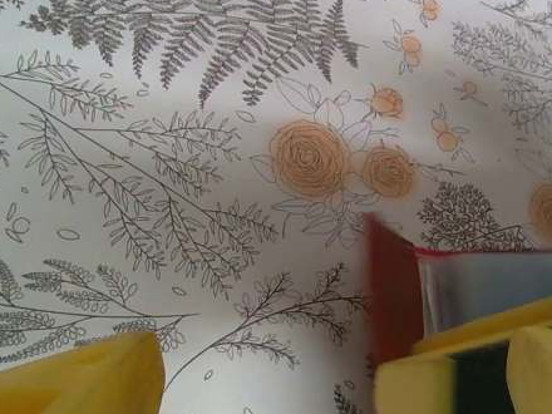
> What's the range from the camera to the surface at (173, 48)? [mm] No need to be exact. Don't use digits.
two hundred thirty-one millimetres
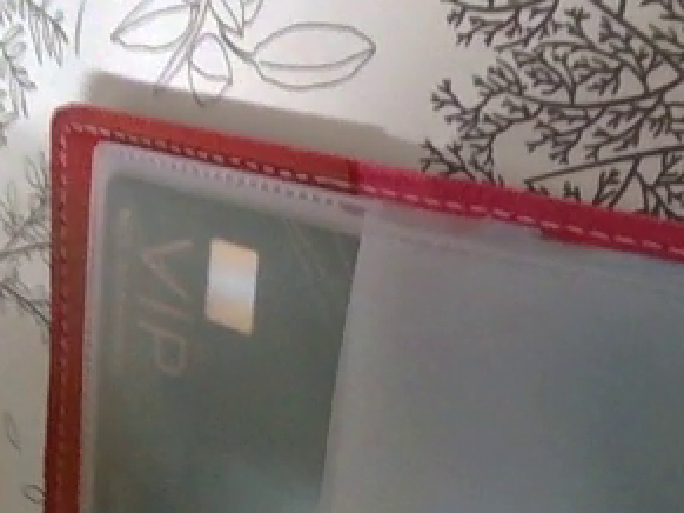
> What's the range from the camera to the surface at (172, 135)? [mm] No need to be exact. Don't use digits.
one hundred thirty-two millimetres
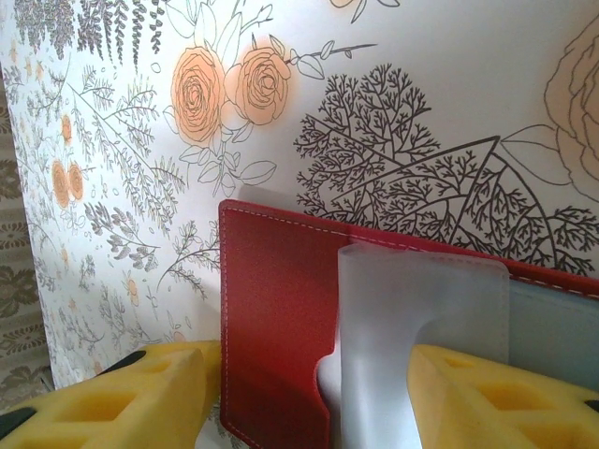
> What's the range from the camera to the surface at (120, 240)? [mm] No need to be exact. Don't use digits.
two hundred thirty-four millimetres
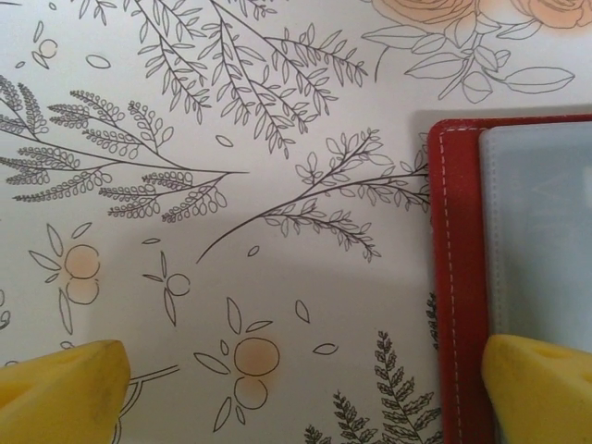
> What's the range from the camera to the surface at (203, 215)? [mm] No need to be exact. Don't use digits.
one hundred six millimetres
